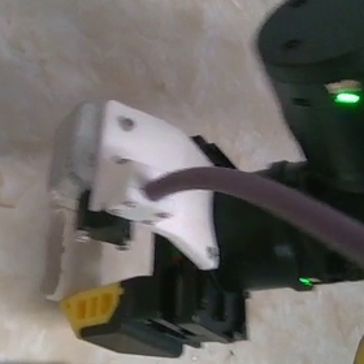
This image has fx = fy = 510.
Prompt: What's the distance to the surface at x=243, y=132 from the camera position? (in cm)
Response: 55.0 cm.

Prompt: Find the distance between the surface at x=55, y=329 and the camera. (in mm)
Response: 294 mm.

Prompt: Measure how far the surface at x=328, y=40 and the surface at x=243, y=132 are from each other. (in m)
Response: 0.384 m.

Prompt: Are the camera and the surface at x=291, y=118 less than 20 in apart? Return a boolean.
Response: True

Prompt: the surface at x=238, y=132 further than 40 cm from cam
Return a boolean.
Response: True

